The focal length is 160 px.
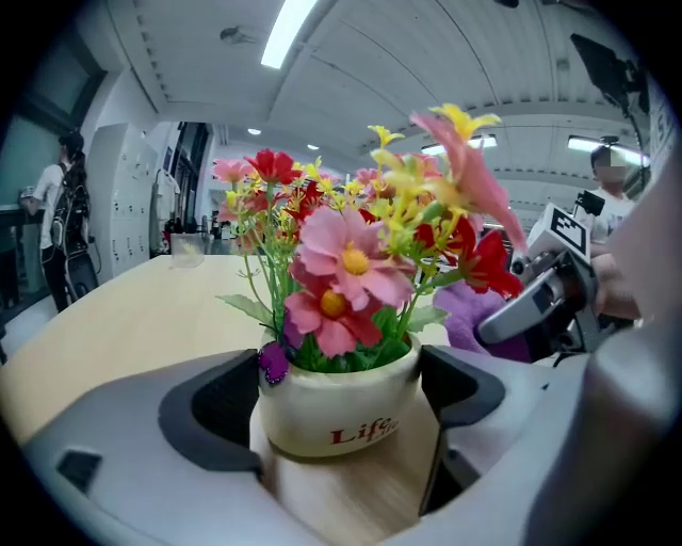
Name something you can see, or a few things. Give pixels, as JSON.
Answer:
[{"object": "cream ceramic flower pot", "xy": [339, 411]}]

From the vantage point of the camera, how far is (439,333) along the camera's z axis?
0.282m
